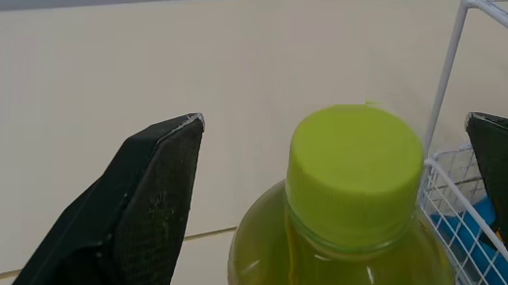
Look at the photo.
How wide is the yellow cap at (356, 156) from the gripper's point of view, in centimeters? Around 2.5 cm across.
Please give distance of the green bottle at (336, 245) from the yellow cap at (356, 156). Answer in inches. 0.7 in or so.
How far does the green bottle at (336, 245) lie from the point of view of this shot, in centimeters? 7.5 cm or so.
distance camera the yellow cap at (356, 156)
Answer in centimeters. About 7.4 cm.
